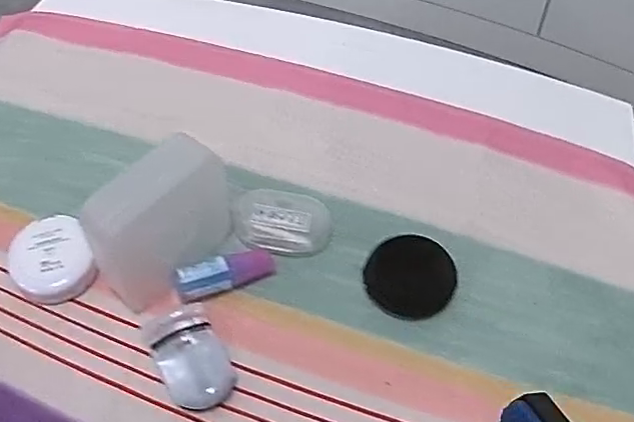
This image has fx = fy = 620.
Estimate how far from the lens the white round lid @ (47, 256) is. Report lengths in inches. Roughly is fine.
14 inches

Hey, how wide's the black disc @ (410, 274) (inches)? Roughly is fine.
2 inches

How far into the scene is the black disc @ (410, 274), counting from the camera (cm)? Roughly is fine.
35 centimetres

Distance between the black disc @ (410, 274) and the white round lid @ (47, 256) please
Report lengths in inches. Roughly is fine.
8 inches

